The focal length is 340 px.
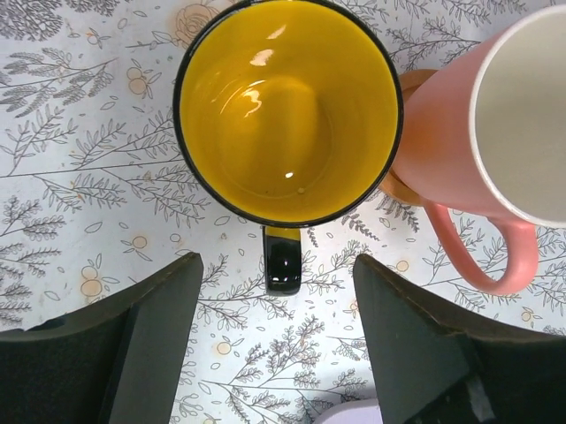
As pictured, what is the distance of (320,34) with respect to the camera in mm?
143

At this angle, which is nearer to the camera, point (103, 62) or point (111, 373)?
point (111, 373)

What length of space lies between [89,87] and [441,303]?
0.222 metres

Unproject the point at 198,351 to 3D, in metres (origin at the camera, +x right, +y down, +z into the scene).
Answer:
(-0.058, 0.090, 0.228)

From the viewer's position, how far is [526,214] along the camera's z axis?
126mm

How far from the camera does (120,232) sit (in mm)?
216

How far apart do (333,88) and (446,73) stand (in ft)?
0.180

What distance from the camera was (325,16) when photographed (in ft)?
0.428

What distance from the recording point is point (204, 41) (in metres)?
0.125

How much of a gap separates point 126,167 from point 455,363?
20.6 cm

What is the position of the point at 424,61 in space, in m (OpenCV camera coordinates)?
(0.093, -0.104, 0.228)

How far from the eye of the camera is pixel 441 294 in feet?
0.802

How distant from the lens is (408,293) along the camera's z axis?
97 millimetres

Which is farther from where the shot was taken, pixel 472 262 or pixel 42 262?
pixel 42 262

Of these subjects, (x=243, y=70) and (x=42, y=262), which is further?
(x=42, y=262)

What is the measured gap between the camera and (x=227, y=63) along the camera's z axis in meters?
0.157

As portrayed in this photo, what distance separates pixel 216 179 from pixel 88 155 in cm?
10.7
